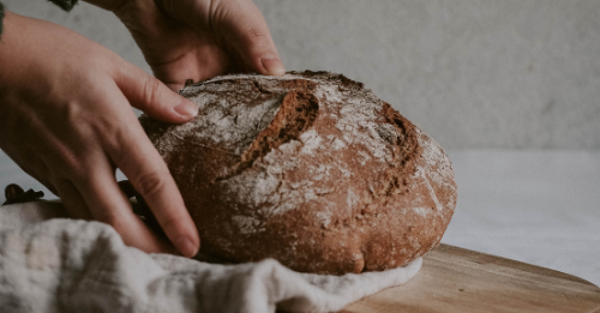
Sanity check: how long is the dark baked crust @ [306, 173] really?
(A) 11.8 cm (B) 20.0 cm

B

